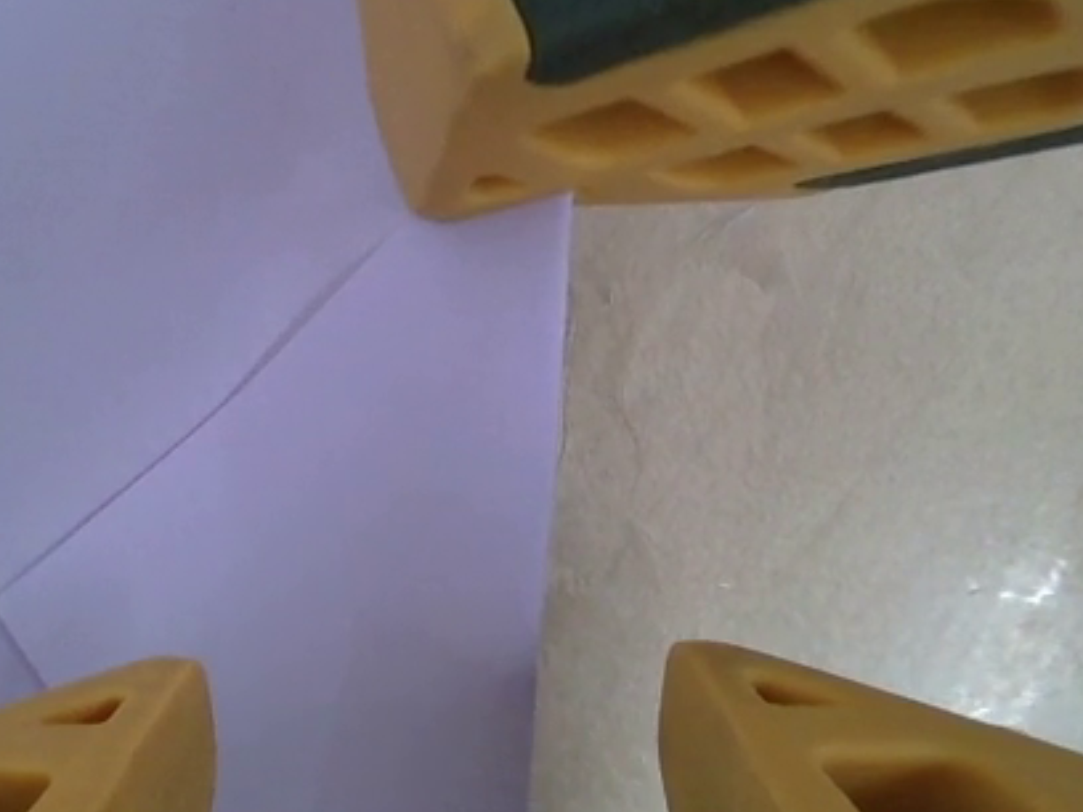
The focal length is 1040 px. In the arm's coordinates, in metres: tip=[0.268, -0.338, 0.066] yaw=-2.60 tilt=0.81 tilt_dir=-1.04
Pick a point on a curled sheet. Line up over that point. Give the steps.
Curled sheet: at (1, 1)
Going straight down, the gripper lands at: (422, 692)
Error right in the image ≈ -0.066 m
Error up in the image ≈ 0.099 m
Image right, in the arm's axes = (cos(yaw), sin(yaw)) = (cos(-2.60), sin(-2.60)) = (-0.857, -0.516)
Image up, in the arm's axes = (-sin(yaw), cos(yaw)) = (0.516, -0.857)
Move = error right * image right + error up * image up = -0.066 * (-0.857, -0.516) + 0.099 * (0.516, -0.857) = (0.108, -0.051) m
New position = tip + move = (0.268, -0.338) + (0.108, -0.051) = (0.376, -0.389) m
Distance to move = sqrt(0.108^2 + (-0.051)^2) = 0.119 m
Lined up already (within 0.02 m)? 0.119 >= 0.02, so no
